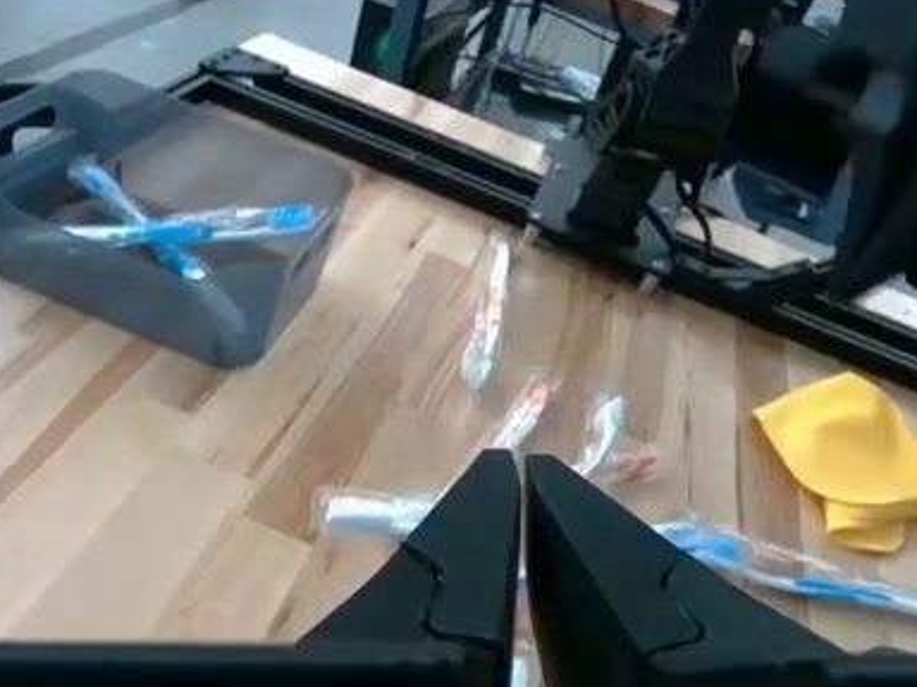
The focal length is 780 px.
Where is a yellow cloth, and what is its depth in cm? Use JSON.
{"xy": [884, 478], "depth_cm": 50.7}
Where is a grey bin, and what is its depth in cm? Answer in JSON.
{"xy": [194, 161], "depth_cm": 52.9}
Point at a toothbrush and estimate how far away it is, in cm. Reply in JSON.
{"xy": [894, 599], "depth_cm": 45.2}
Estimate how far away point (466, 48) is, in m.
2.495
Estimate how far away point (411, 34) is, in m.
1.667
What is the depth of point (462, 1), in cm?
202.0
